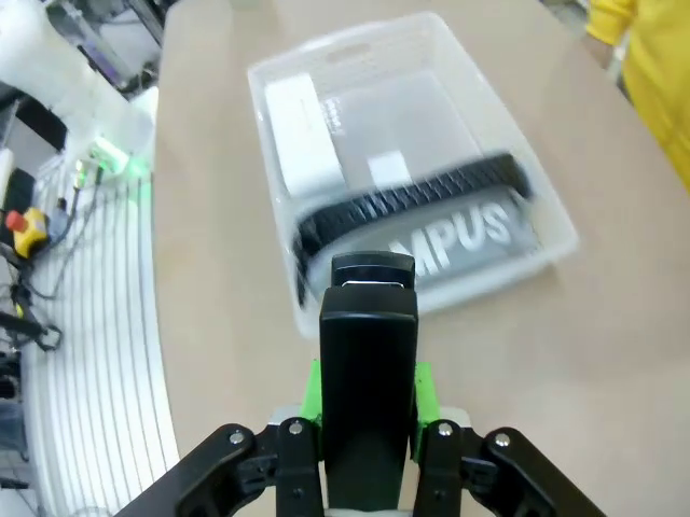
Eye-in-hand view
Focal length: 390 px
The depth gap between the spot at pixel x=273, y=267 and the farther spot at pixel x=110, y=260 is 225 mm.
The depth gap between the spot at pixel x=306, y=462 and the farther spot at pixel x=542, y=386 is 201 mm.
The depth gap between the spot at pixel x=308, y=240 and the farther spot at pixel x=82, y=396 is 260 mm.
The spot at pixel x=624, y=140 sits 344 mm from the camera.
